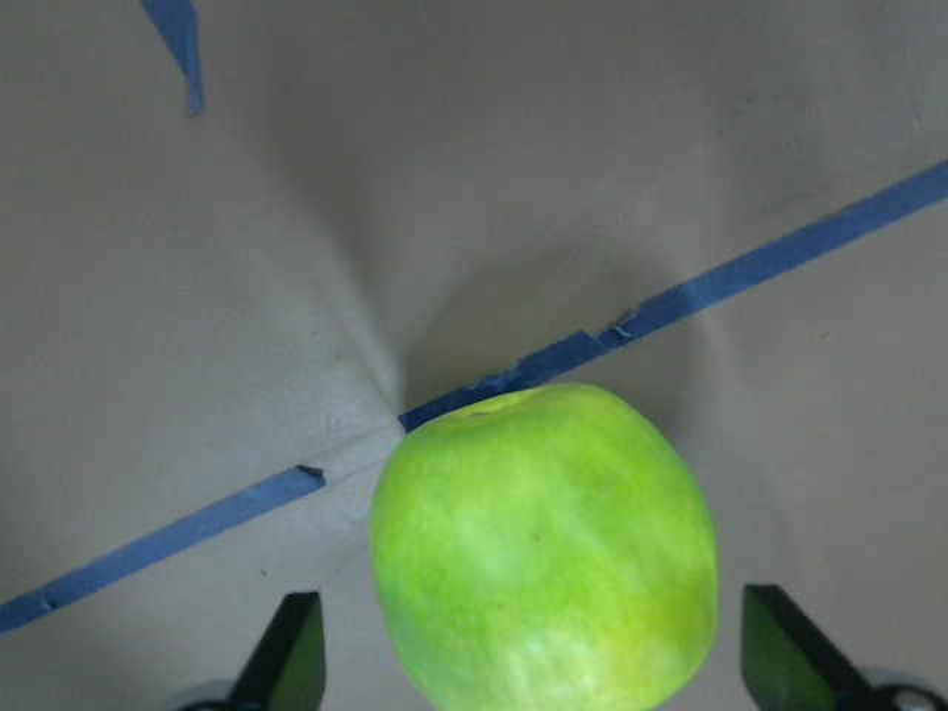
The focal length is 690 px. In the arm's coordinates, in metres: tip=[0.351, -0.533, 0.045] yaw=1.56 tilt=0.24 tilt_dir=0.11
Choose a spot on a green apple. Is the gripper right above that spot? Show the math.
Green apple: pixel (541, 533)
Where the gripper would land: (527, 603)
Gap right in the image ≈ 0.002 m
Gap up in the image ≈ 0.029 m
Image right, in the arm's axes = (cos(yaw), sin(yaw)) = (cos(1.56), sin(1.56)) = (0.011, 1.000)
Image up, in the arm's axes = (-sin(yaw), cos(yaw)) = (-1.000, 0.011)
Move = gap right × image right + gap up × image up = 0.002 × (0.011, 1.000) + 0.029 × (-1.000, 0.011) = (-0.029, 0.002) m
New position = tip + move = (0.351, -0.533) + (-0.029, 0.002) = (0.322, -0.531) m
Distance to move = √((-0.029)² + 0.002²) = 0.029 m
Lined up (within 0.02 m)? 0.029 ≥ 0.02, so no
